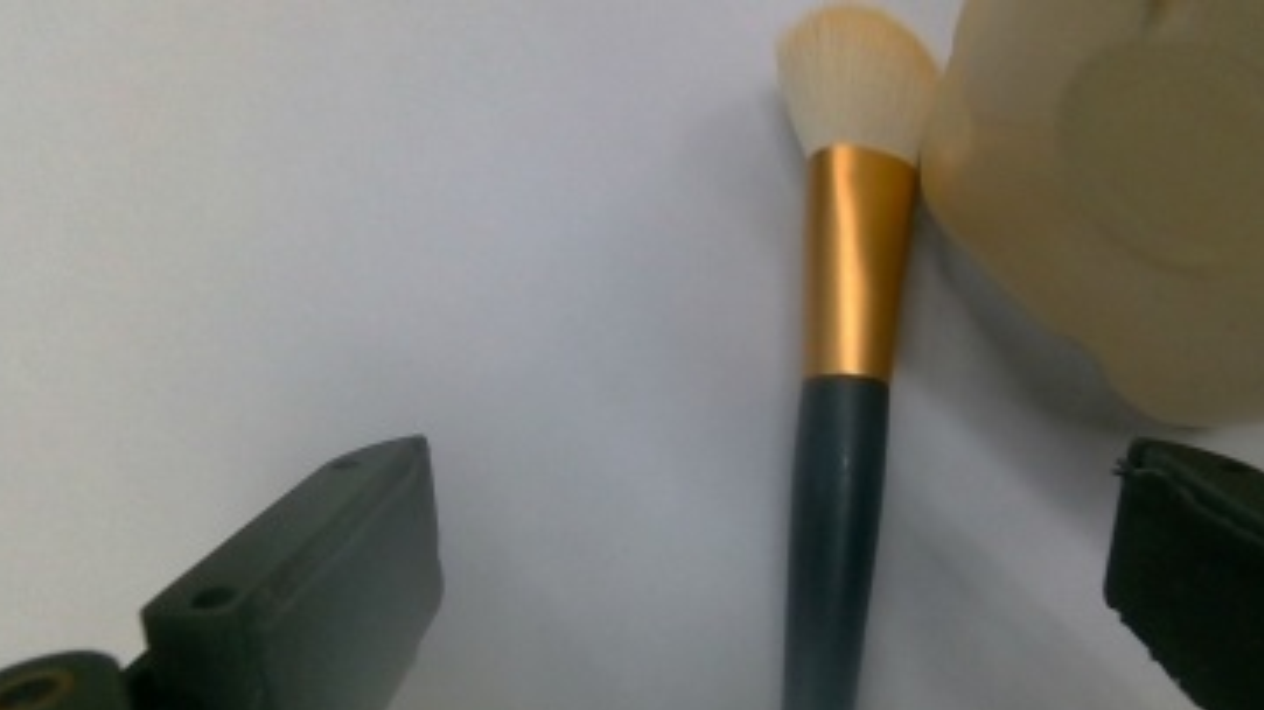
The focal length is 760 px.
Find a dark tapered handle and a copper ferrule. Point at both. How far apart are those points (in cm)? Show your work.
Dark tapered handle: at (845, 400), depth ≈ 13.8 cm
Copper ferrule: at (859, 183), depth ≈ 14.7 cm
Offset across the image ≈ 4.2 cm
Depth offset = 14.7 - 13.8 = 0.9 cm
Straight-line distance = √(offset across the image² + depth offset²) = √(4.2² + 0.9²) = 4.3 cm
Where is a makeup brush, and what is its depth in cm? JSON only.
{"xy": [856, 68], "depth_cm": 14.6}
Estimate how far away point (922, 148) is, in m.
0.147
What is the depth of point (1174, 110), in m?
0.086
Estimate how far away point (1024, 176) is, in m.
0.118
